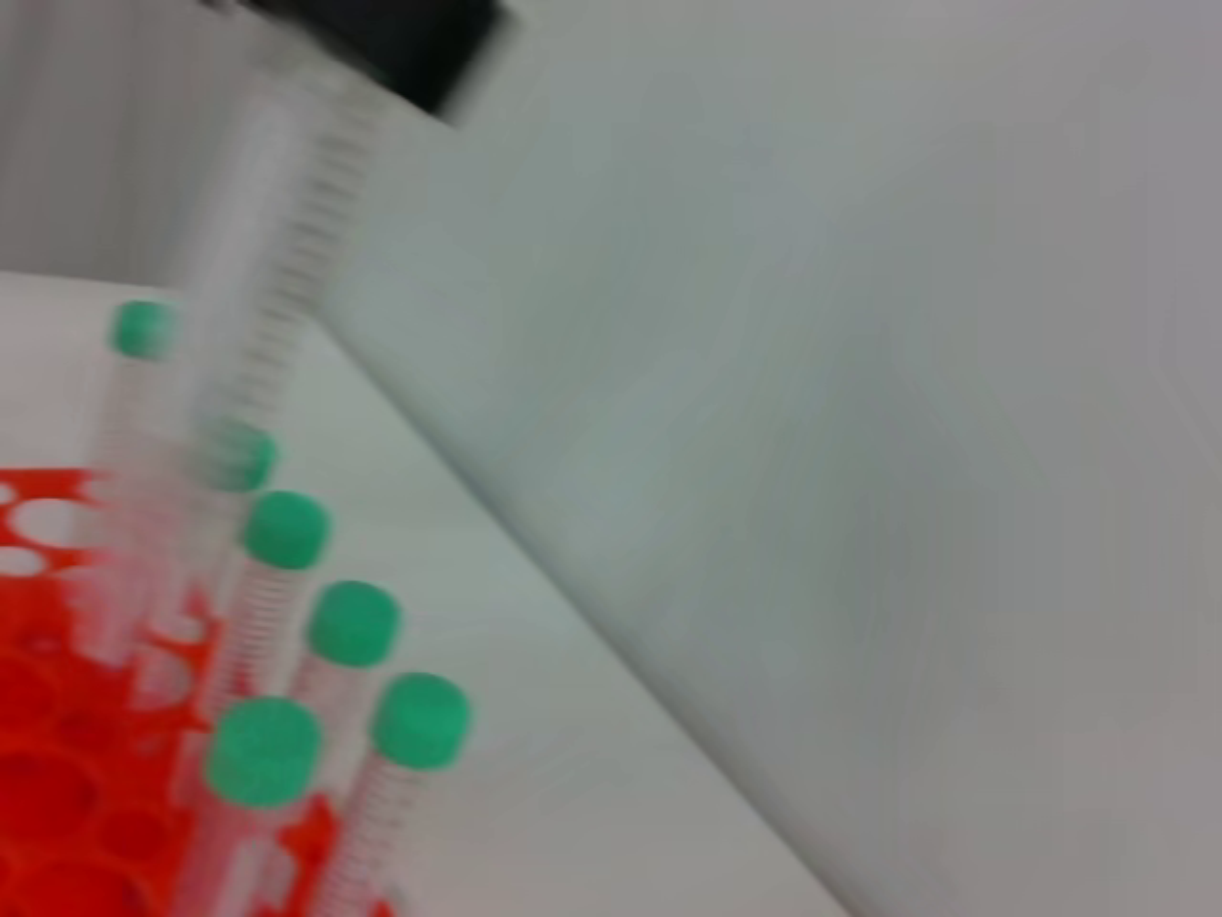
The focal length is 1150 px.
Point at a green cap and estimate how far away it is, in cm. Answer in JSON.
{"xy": [264, 746], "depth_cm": 23.1}
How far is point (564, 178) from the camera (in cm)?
57.2
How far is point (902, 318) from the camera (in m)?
0.441
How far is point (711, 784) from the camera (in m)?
0.498
